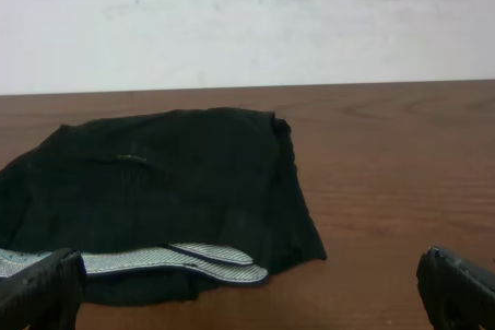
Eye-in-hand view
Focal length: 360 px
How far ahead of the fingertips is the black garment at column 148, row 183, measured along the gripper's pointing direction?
Around 18.2 centimeters forward.

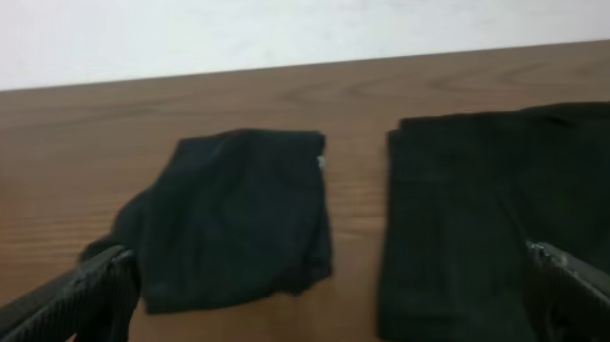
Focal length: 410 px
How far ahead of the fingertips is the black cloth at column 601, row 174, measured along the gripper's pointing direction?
Around 22.2 centimeters forward.

